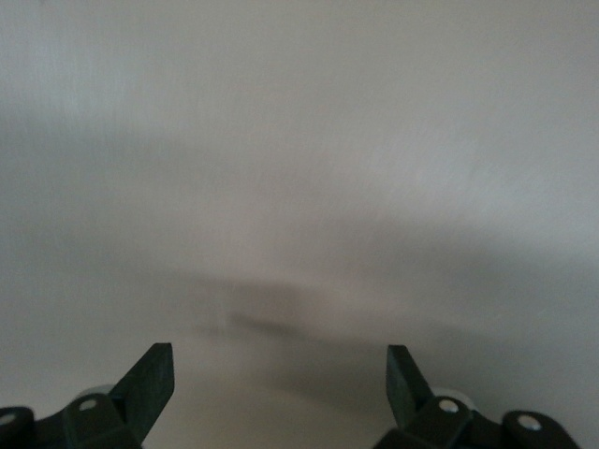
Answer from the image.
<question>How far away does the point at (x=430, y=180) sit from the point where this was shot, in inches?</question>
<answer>8.1</answer>
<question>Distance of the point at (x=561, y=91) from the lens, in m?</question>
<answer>0.204</answer>
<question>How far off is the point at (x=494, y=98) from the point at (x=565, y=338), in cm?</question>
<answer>15.8</answer>
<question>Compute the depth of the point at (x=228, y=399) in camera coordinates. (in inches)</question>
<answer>8.6</answer>
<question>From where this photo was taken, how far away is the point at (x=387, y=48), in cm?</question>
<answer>19.2</answer>
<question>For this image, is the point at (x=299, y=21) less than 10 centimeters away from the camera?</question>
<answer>no</answer>
